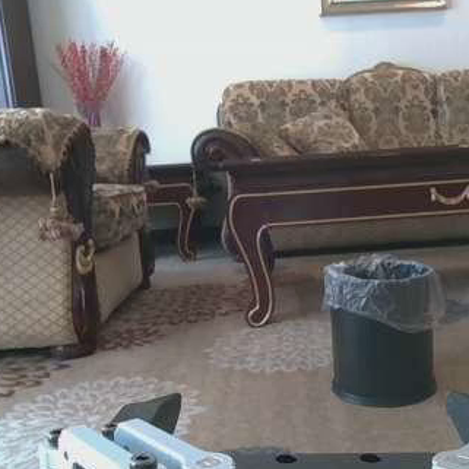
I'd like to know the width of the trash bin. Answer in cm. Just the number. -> 20.0
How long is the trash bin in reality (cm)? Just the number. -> 33.9
